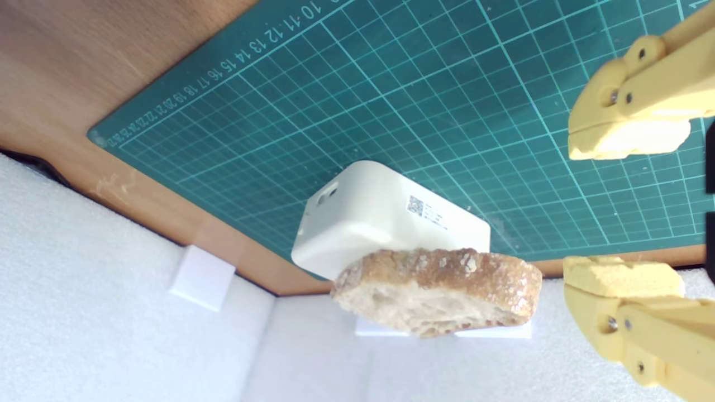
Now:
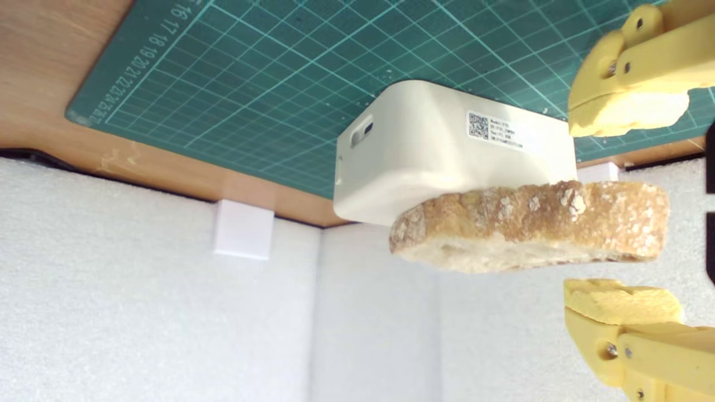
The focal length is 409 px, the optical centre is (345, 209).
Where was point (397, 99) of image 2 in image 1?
[358, 171]
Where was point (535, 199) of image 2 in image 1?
[444, 259]
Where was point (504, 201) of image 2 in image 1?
[422, 257]
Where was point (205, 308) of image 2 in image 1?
[146, 344]
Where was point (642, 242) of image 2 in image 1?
[516, 301]
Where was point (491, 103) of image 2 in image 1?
[429, 192]
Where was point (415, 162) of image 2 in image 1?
[362, 218]
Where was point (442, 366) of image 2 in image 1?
out of view
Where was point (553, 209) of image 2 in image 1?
[455, 267]
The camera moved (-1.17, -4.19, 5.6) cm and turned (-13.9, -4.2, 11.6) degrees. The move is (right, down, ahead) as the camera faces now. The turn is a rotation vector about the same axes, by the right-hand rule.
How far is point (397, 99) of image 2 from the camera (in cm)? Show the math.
In image 1: (358, 171)
Lens distortion: small
Without the rotation = (358, 171) rotated by (13.9, 4.2, -11.6) degrees = (371, 62)
Parallax in y = 62 - 99 = -37 px
Pixels from centre = 62 - 209 = -147 px
Depth = (focal length × move down - pixels from centre × move ahead) / parallax = (409 × (-4.19) - (-147) × 5.6) / (-37) = (-1713.71 - (-823.2)) / (-37) = -890.51 / (-37) = 24.1 cm
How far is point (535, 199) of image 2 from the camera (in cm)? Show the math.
In image 1: (444, 259)
Lens distortion: small
Without the rotation = (444, 259) rotated by (13.9, 4.2, -11.6) degrees = (475, 135)
Parallax in y = 135 - 199 = -64 px
Pixels from centre = 135 - 209 = -74 px
Depth = (focal length × move down - pixels from centre × move ahead) / parallax = (409 × (-4.19) - (-74) × 5.6) / (-64) = (-1713.71 - (-414.4)) / (-64) = -1299.31 / (-64) = 20.3 cm
